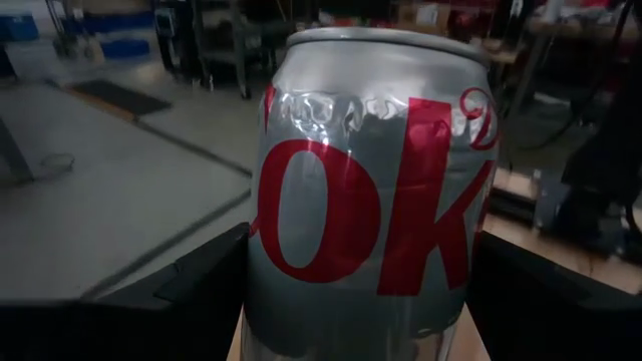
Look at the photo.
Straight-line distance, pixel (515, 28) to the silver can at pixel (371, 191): 2.94 m.
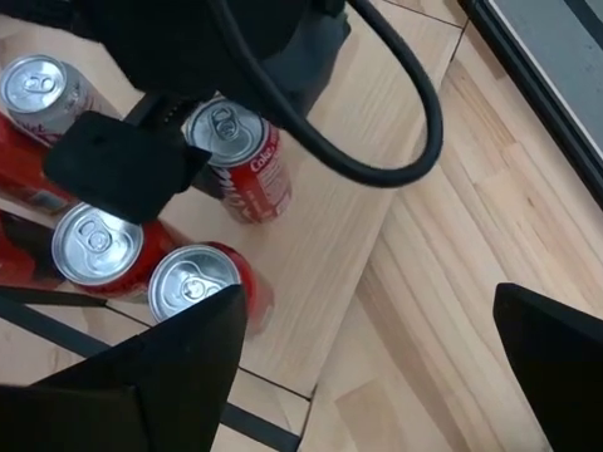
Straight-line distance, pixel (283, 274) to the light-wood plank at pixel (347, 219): 0.08 m.
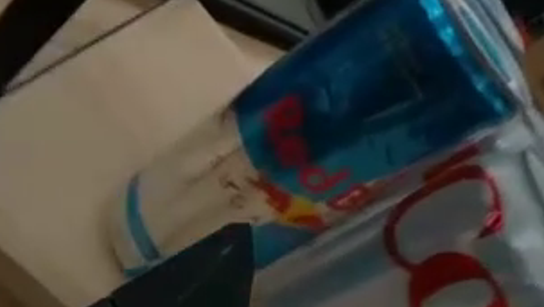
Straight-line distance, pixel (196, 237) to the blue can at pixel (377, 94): 0.08 m.
